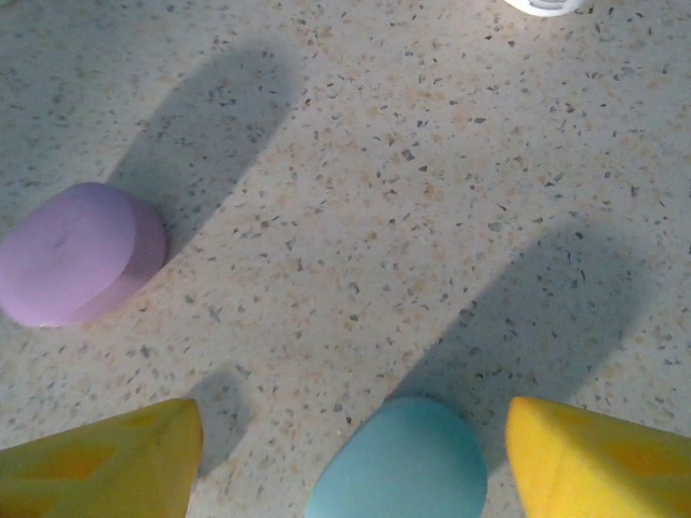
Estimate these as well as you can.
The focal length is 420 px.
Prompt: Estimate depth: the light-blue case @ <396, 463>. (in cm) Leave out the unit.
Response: 11.8

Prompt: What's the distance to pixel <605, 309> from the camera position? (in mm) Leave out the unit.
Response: 137

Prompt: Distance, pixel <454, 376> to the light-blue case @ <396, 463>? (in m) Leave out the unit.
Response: 0.038

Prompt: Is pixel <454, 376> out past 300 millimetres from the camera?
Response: no

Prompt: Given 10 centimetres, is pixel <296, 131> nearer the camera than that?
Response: no

